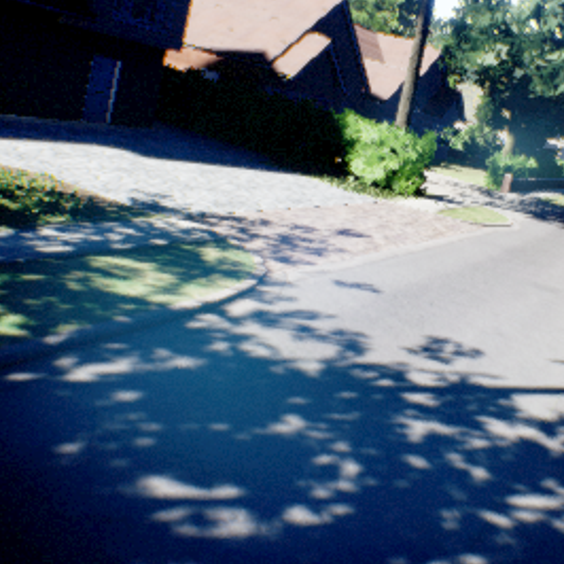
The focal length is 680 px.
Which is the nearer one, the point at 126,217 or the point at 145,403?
the point at 145,403

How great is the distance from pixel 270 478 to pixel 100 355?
99.9 inches

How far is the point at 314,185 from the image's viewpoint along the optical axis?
21.9 meters

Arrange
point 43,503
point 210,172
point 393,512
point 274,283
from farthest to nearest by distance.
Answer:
point 210,172 → point 274,283 → point 393,512 → point 43,503

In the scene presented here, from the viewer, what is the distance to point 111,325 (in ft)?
26.1

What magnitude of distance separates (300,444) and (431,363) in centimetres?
302

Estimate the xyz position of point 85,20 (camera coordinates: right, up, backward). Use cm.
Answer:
(-563, 782, -2093)

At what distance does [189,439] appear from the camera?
6217mm

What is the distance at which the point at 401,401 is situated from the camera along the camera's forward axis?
7.60 m

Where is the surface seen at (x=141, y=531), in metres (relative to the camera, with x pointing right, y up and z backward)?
(-0.87, -1.61, -5.04)

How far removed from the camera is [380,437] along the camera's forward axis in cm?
675

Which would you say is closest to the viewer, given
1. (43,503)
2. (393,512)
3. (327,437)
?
(43,503)

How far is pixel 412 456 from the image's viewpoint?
21.3 feet

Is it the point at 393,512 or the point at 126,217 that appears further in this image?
the point at 126,217

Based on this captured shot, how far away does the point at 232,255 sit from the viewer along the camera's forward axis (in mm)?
11574

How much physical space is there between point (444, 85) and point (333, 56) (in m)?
19.8

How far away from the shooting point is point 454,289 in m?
12.7

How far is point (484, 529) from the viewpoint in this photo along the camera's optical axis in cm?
557

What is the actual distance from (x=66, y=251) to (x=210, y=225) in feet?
12.3

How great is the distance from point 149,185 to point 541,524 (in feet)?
40.8

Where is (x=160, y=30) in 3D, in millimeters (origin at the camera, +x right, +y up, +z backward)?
(-4033, 8634, -23665)

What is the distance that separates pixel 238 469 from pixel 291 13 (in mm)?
30602

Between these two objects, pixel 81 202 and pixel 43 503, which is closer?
pixel 43 503
